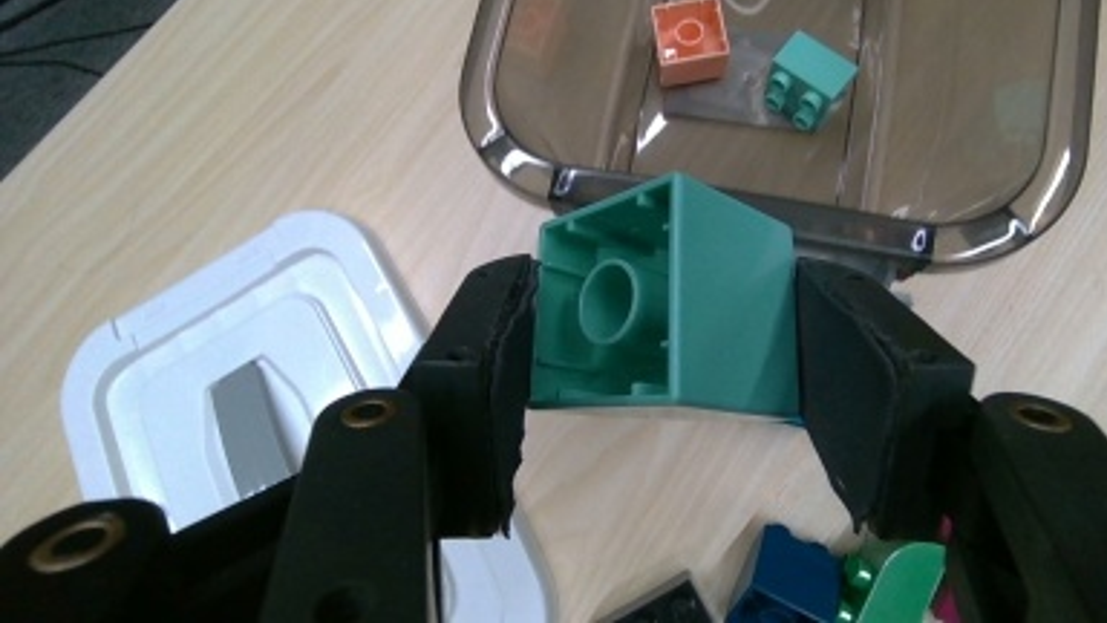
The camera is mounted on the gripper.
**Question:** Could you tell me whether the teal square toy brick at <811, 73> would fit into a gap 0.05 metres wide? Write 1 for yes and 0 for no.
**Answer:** 1

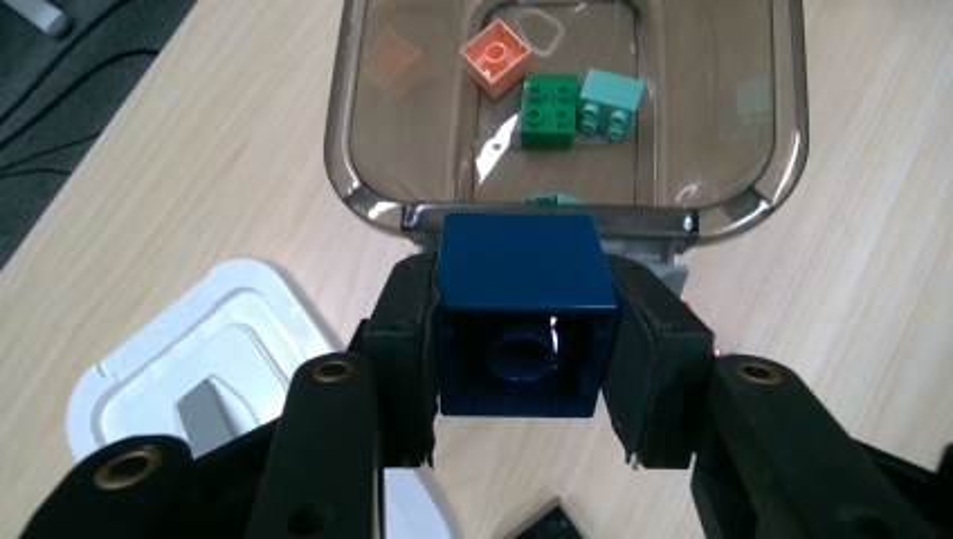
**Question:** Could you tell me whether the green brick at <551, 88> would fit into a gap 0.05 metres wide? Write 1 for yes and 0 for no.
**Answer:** 1

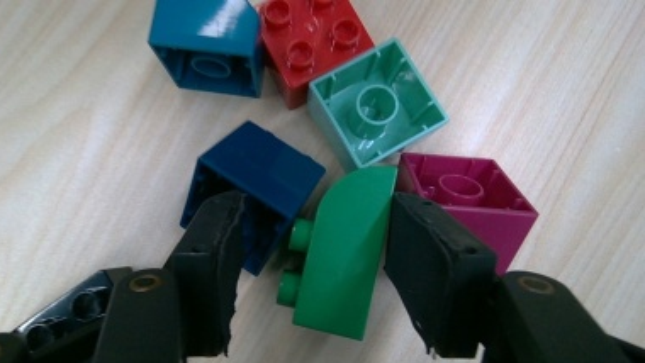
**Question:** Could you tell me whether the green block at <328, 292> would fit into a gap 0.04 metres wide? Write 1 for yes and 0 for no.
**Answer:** 1

